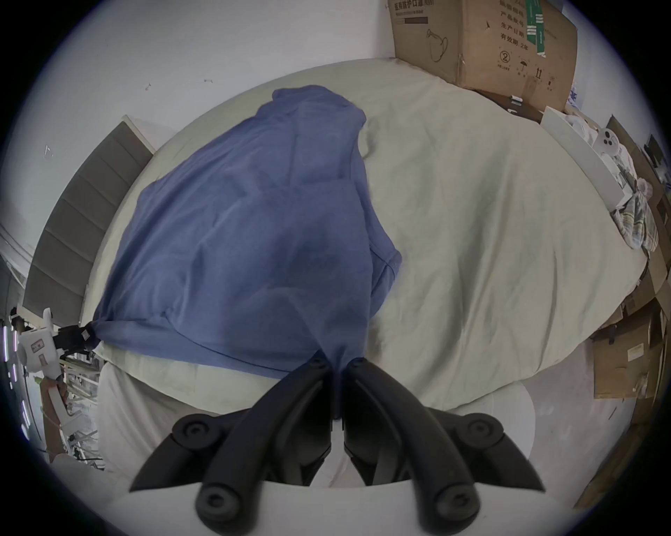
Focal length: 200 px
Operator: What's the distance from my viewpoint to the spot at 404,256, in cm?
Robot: 15.5 cm.
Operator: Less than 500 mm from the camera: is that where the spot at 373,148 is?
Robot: Yep.
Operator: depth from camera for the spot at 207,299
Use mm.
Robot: 187 mm.
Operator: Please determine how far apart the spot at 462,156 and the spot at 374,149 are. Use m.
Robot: 0.114 m.
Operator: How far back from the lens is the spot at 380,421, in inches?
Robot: 2.2 in.
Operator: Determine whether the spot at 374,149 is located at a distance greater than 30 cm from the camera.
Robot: Nope.
